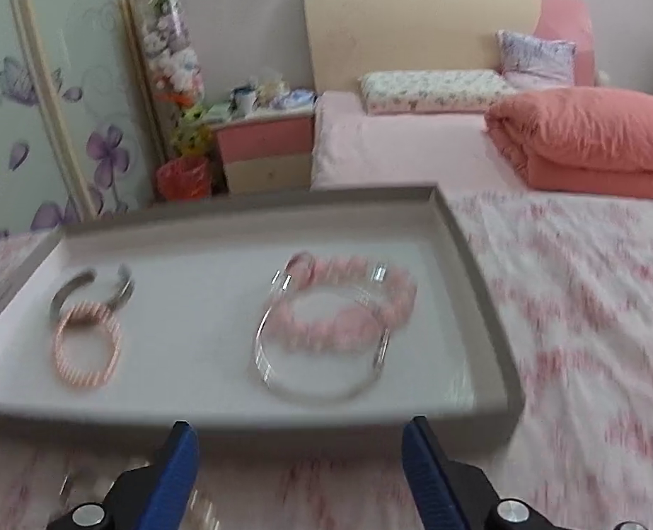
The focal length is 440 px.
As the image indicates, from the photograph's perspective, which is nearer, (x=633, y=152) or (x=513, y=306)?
(x=513, y=306)

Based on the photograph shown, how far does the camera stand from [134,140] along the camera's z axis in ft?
6.431

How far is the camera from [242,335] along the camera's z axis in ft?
0.804

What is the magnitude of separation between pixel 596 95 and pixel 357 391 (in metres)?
1.279

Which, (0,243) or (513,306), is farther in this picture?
(0,243)

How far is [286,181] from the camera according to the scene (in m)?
2.025

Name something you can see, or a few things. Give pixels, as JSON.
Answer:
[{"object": "thin silver bangle", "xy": [320, 354]}]

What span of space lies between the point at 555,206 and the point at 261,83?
198.5 centimetres

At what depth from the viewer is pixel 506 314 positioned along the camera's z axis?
24.2 cm

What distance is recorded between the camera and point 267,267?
30.0cm

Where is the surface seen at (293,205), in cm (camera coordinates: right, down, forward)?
(-2.5, -4.5, 33.2)

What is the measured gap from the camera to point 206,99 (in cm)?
212.9

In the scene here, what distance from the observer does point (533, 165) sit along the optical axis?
1.067 m

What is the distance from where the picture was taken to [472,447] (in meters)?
0.161

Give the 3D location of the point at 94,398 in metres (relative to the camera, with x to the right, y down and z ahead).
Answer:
(-0.130, 0.072, 0.212)

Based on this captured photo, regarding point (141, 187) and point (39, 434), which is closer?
point (39, 434)

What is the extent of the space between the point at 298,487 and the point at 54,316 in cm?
22.7

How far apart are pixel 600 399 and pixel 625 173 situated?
1.076 metres
